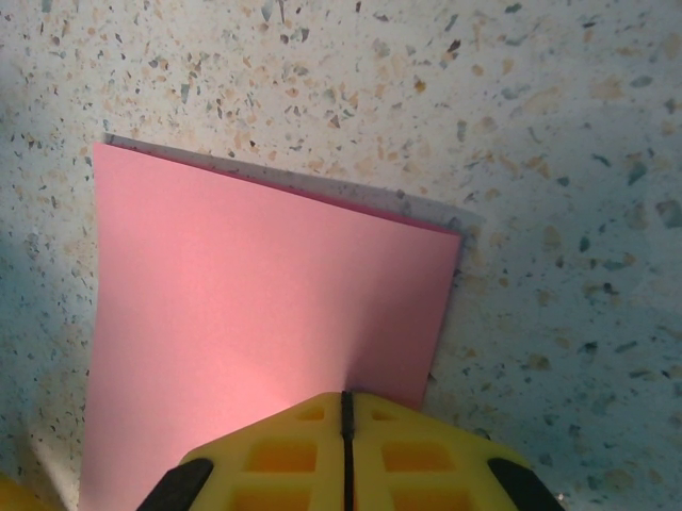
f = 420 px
**The spot at <160, 452> nearer to the lens than the spot at <151, 29>? Answer yes or no.**
No.

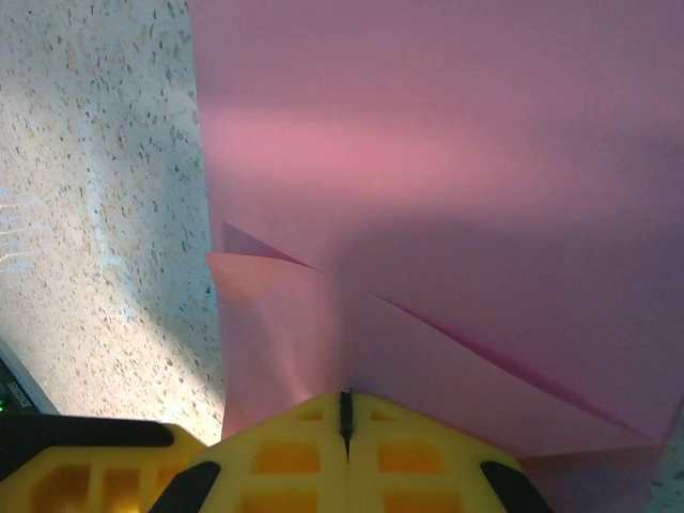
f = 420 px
**The spot at <609, 477> nearer to the lens than the spot at <255, 154>? Answer yes or no.**
Yes.

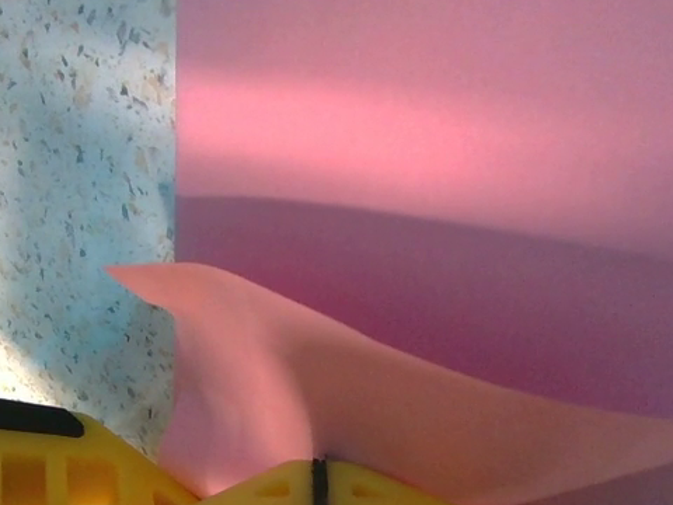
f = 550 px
**The spot at <9, 250> nearer to the lens than the spot at <431, 56>? Answer yes or no.**
No.

